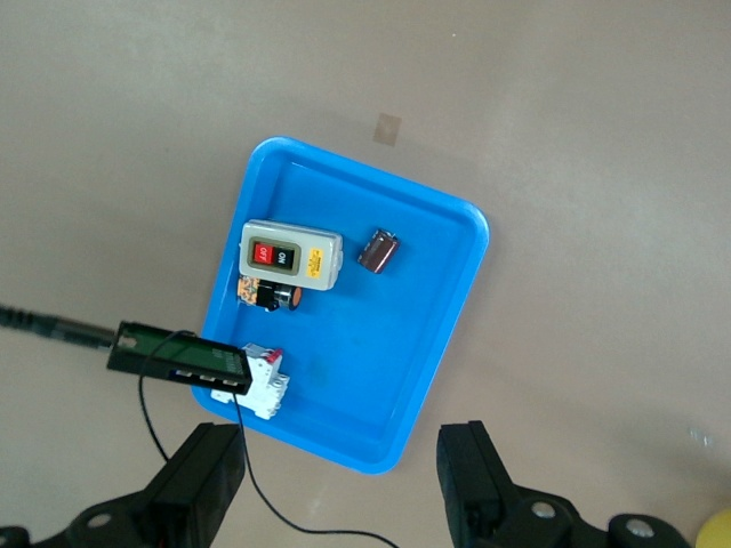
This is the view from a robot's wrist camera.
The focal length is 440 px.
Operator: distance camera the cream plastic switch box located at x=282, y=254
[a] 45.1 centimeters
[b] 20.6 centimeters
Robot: a
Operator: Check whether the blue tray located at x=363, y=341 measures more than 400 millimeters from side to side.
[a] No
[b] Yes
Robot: a
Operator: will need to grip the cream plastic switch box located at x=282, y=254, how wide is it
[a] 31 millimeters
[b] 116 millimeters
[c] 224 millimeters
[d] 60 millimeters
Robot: d
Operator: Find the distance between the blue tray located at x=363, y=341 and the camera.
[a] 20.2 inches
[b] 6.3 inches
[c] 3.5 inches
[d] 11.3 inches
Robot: a
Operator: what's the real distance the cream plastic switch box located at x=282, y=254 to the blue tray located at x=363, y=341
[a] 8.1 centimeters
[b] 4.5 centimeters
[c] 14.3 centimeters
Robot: c
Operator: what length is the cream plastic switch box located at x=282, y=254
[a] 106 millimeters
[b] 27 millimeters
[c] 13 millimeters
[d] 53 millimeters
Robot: a
